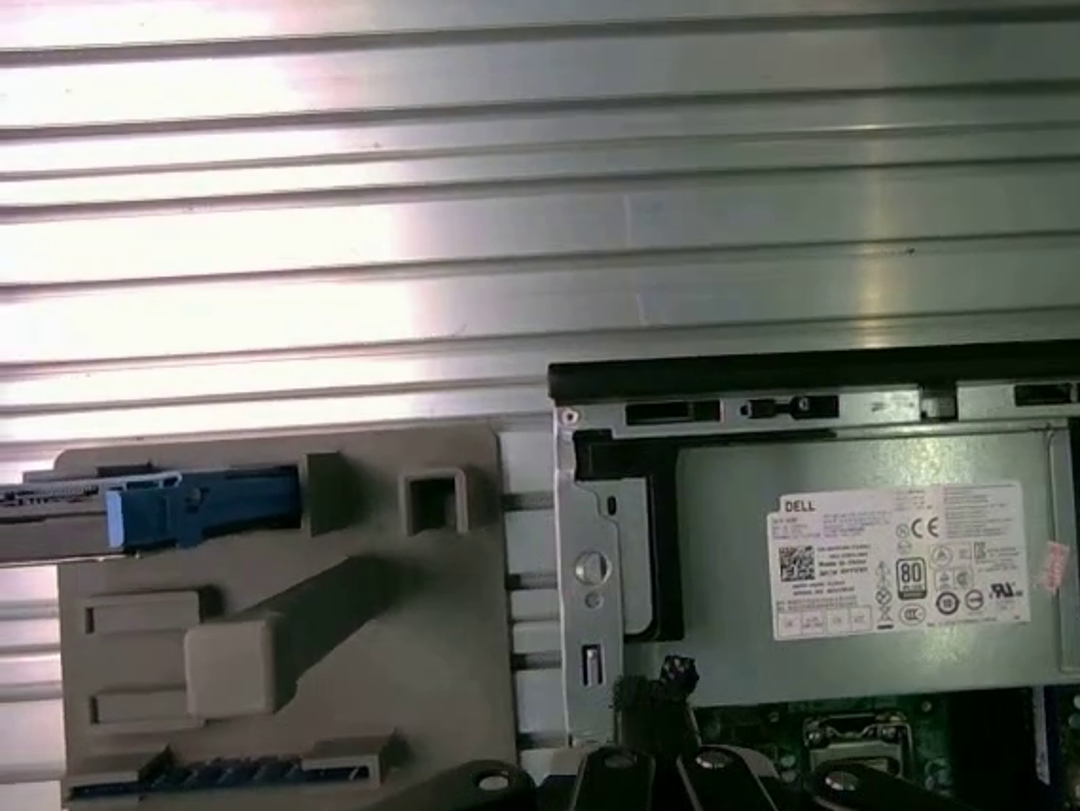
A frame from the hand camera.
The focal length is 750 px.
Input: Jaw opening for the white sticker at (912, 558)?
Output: 4.2 cm.
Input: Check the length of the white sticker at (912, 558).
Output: 7.7 cm.
